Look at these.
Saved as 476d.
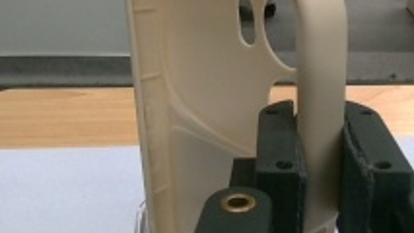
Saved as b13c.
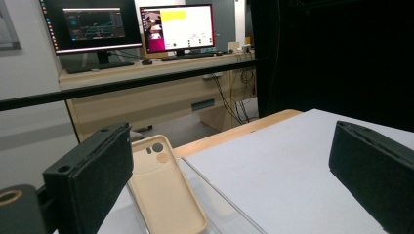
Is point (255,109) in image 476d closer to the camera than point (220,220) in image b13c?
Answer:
yes
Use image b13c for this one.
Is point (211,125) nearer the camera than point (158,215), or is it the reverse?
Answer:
point (158,215)
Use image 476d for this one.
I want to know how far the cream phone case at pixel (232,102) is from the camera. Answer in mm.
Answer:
167 mm
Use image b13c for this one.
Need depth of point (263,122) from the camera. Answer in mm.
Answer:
716 mm
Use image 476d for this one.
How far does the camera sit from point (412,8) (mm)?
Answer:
1908 mm
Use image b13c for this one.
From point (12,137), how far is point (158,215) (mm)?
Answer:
1299 mm
